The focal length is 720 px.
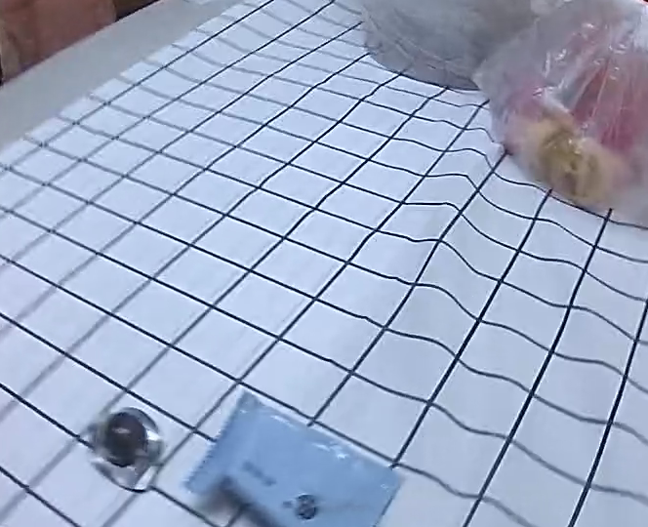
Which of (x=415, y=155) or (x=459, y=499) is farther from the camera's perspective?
(x=415, y=155)

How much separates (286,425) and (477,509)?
3.88 inches

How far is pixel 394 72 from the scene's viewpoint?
665 mm

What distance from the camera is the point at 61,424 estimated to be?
1.159 feet

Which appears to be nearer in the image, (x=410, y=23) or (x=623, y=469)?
(x=623, y=469)

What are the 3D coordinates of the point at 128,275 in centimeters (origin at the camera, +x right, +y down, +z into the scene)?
(-12.1, 0.6, 44.3)

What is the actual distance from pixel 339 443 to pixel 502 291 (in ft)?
0.523

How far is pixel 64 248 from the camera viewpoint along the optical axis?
464mm

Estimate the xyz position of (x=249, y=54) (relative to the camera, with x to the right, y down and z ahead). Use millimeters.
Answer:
(-70, -207, 694)

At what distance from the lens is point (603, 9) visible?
464mm

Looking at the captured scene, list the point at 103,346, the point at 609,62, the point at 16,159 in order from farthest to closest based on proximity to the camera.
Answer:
the point at 16,159, the point at 609,62, the point at 103,346

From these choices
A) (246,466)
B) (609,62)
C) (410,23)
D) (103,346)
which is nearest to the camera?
(246,466)

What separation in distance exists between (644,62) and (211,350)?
33.6cm

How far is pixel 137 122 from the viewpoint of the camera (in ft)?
1.935

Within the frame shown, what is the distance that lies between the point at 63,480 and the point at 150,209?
22.2cm

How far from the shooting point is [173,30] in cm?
74.6

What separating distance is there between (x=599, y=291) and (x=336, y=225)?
177mm

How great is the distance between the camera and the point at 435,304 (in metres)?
0.424

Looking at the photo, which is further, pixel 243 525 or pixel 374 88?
pixel 374 88

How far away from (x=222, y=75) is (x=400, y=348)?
367 mm

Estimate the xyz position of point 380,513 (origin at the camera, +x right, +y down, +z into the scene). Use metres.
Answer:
(0.027, 0.112, 0.316)

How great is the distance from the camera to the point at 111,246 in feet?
1.526

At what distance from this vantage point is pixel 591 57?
0.474 m
